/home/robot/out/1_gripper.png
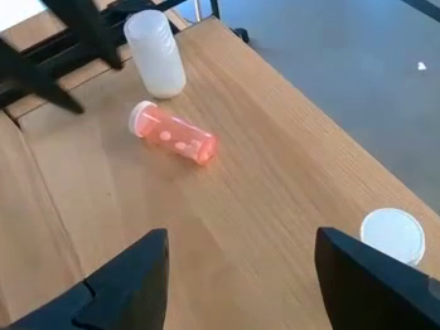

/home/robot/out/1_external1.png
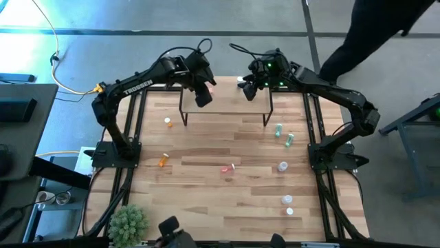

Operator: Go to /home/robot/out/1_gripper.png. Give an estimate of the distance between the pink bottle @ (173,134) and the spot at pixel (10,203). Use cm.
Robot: 28.2
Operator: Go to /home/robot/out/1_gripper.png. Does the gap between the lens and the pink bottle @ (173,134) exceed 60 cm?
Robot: No
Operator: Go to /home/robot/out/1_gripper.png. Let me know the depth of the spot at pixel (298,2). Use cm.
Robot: 192.5
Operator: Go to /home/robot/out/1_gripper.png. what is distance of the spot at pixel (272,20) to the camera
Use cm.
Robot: 187.7
